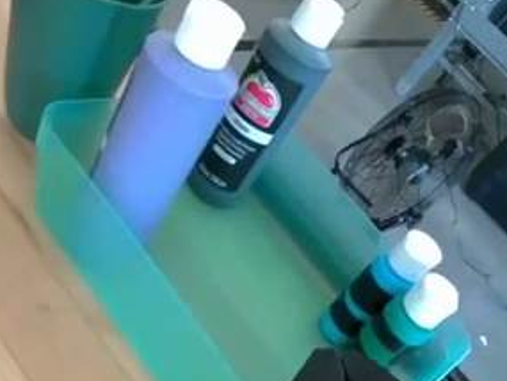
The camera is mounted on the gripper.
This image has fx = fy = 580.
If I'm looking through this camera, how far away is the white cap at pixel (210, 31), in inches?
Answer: 10.3 inches.
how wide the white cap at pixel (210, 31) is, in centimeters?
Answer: 2.7 centimeters.
